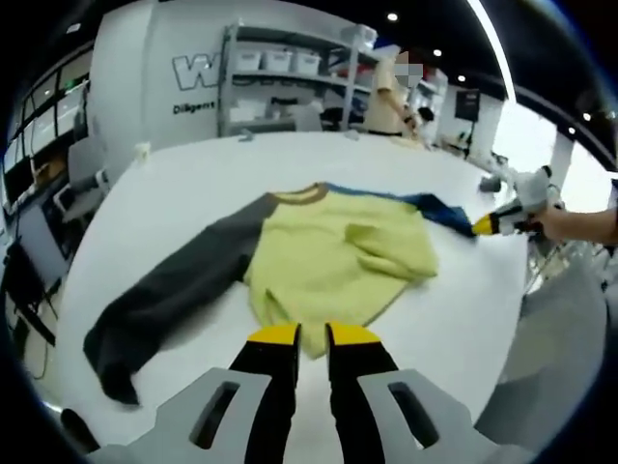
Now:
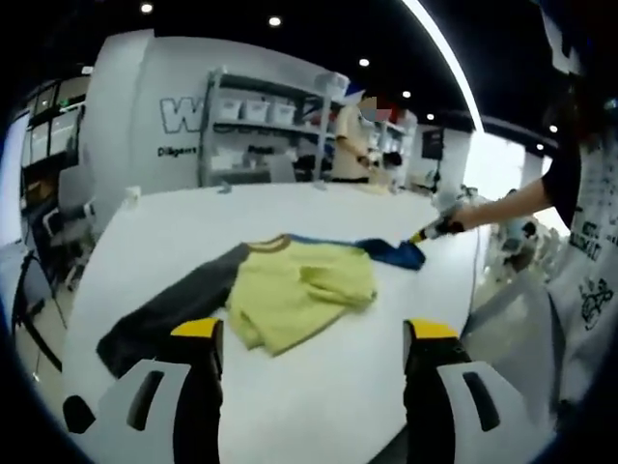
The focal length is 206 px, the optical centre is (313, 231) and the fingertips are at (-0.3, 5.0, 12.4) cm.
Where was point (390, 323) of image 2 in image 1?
[463, 305]
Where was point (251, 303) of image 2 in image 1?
[280, 275]
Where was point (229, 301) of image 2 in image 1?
[249, 273]
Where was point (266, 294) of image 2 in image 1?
[300, 261]
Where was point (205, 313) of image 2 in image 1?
[216, 292]
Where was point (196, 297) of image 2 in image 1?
[205, 269]
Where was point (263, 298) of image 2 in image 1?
[295, 268]
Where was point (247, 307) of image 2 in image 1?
[274, 283]
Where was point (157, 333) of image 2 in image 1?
[153, 321]
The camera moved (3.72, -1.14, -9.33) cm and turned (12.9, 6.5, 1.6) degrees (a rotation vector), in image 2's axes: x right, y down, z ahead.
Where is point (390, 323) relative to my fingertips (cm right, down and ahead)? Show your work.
Same point in image 1: (463, 305)
Lens distortion: too large to triangulate
Depth by eye ≈ 30.4 cm
Right of the camera ≈ 13.0 cm
Down from the camera ≈ 15.5 cm
Offset = (right, down, depth) - fingertips = (13.0, 15.5, 30.4) - (-0.3, 5.0, 12.4) = (13.3, 10.5, 18.0) cm
If I closed now, would that point be between the fingertips? no
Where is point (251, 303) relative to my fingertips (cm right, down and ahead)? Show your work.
Same point in image 1: (280, 275)
Lens distortion: too large to triangulate
Depth by eye ≈ 30.3 cm
Right of the camera ≈ -9.8 cm
Down from the camera ≈ 11.4 cm
Offset = (right, down, depth) - fingertips = (-9.8, 11.4, 30.3) - (-0.3, 5.0, 12.4) = (-9.5, 6.4, 17.9) cm
If I closed now, would that point be between the fingertips? no
